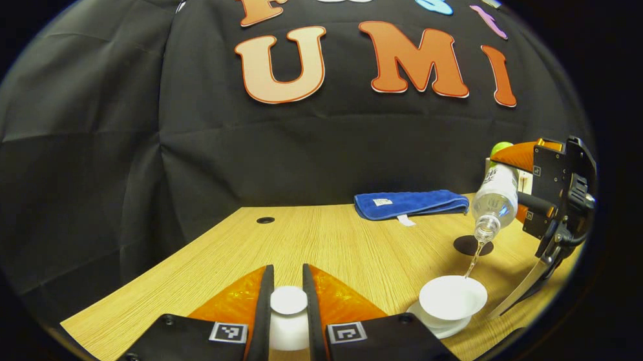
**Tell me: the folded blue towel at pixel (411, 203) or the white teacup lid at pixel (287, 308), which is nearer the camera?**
the white teacup lid

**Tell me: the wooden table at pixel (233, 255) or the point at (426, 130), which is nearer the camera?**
the wooden table at pixel (233, 255)

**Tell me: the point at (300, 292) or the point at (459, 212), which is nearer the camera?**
the point at (300, 292)

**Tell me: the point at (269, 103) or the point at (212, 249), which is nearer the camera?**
the point at (212, 249)

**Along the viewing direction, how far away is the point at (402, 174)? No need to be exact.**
0.64 m

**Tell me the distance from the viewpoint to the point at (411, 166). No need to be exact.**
0.62 m

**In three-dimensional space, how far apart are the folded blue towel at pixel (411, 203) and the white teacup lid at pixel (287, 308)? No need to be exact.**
0.57 m

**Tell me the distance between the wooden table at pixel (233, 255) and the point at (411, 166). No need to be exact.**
0.57 m

